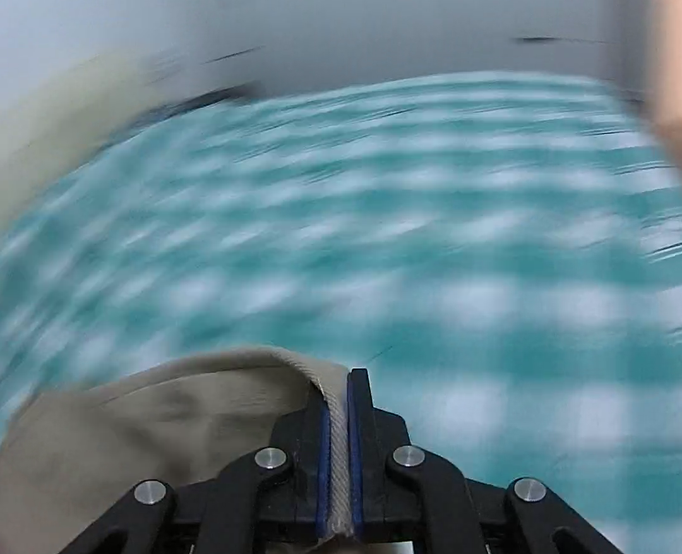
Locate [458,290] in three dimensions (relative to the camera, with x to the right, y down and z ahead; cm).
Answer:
(17.2, 2.0, 55.6)

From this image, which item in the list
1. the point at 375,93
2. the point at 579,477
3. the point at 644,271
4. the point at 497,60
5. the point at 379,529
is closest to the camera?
the point at 379,529

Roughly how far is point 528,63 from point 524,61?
23 mm

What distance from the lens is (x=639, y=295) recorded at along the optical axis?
0.469m

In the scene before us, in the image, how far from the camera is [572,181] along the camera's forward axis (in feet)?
2.267

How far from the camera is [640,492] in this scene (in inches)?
11.33

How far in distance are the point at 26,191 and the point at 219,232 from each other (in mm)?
761

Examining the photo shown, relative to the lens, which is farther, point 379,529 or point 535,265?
point 535,265

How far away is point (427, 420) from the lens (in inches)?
16.99

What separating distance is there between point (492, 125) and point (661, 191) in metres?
0.472

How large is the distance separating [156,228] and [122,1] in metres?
1.570

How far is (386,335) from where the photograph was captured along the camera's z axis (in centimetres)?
52.7

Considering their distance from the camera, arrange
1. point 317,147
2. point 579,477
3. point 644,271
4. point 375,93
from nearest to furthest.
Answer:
1. point 579,477
2. point 644,271
3. point 317,147
4. point 375,93

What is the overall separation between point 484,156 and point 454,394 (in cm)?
57.8

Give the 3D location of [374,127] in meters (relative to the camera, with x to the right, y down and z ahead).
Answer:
(0.091, -0.408, 1.007)

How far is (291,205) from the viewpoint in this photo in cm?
80.1

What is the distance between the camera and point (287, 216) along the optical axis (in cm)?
77.7

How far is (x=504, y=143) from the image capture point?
2.745ft

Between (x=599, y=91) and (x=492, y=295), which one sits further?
(x=599, y=91)

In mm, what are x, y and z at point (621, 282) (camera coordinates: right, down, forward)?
(439, 7, 494)

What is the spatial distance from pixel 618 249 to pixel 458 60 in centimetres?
166.8

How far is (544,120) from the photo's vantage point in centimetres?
90.2

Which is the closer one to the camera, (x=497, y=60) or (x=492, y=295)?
(x=492, y=295)
